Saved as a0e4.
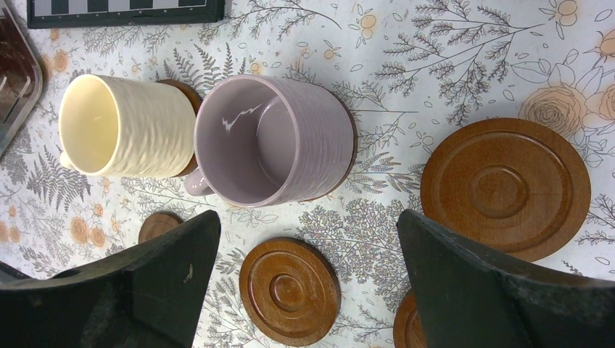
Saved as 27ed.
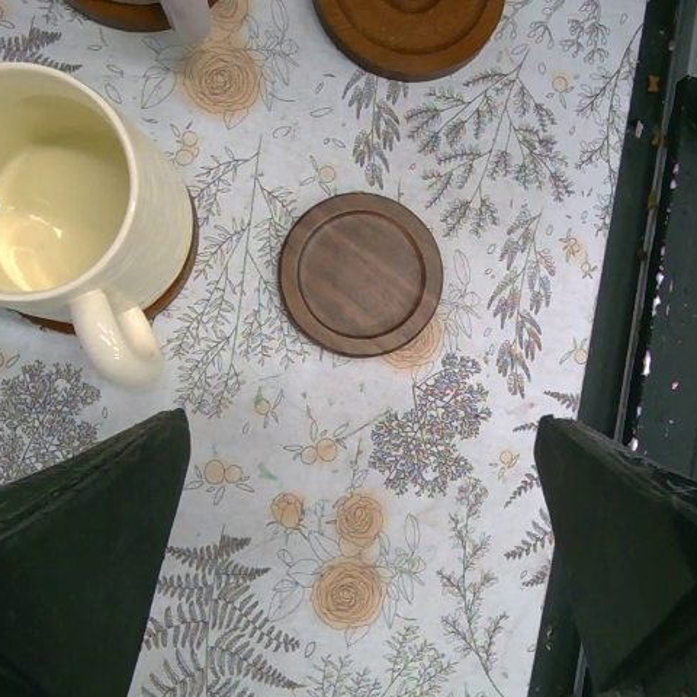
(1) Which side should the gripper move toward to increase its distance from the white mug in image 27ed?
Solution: Right.
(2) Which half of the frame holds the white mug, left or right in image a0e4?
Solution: Left.
